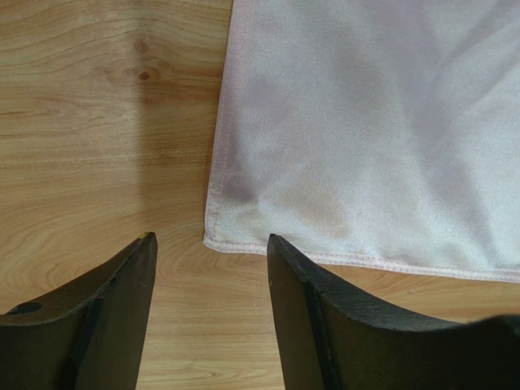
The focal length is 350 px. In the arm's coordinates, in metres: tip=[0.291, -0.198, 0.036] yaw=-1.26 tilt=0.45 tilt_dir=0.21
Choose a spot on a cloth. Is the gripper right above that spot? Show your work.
Cloth: at (383, 163)
Where the gripper would land: (209, 212)
Gap right in the image ~ 0.083 m
Gap up in the image ~ 0.026 m
Image right, in the arm's axes = (cos(yaw), sin(yaw)) = (cos(-1.26), sin(-1.26)) = (0.306, -0.952)
Image up, in the arm's axes = (-sin(yaw), cos(yaw)) = (0.952, 0.306)
Move = gap right * image right + gap up * image up = 0.083 * (0.306, -0.952) + 0.026 * (0.952, 0.306) = (0.050, -0.071) m
Target = tip + move = (0.291, -0.198) + (0.050, -0.071) = (0.341, -0.269) m
Distance to move = sqrt(0.050**2 + (-0.071)**2) = 0.087 m
Lined up (within 0.02 m)? 0.087 >= 0.02, so no
